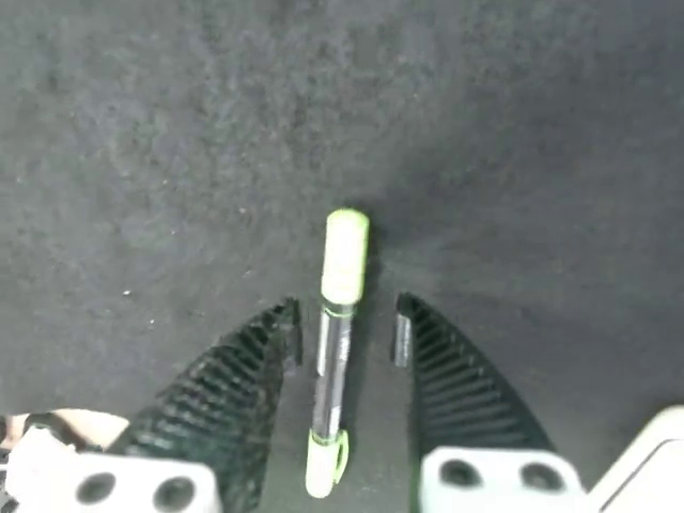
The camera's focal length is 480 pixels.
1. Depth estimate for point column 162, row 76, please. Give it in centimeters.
Roughly 11.6 centimeters.
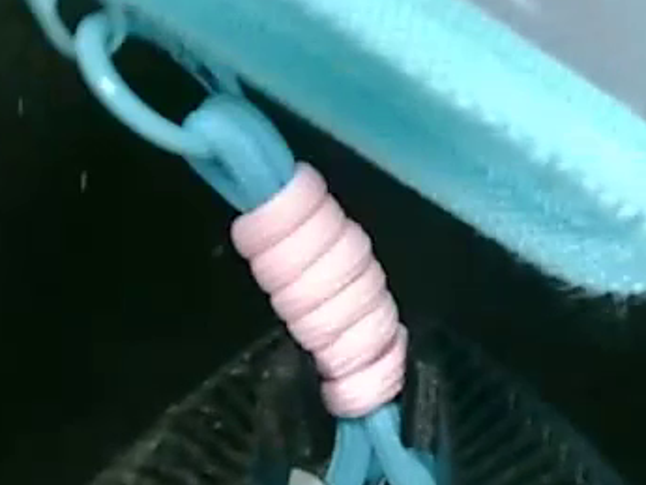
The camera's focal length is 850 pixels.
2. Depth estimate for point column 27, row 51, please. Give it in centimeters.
Roughly 16.5 centimeters.
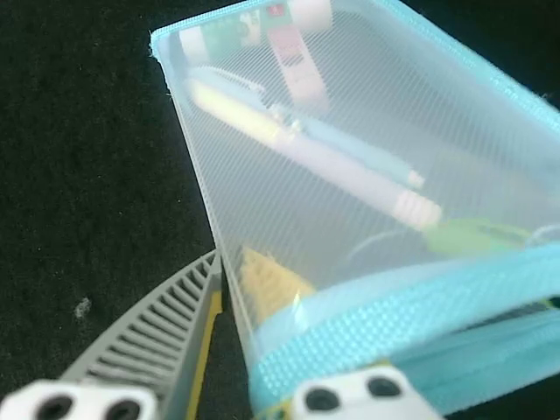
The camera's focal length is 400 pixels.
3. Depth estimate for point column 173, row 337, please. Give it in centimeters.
Roughly 8.8 centimeters.
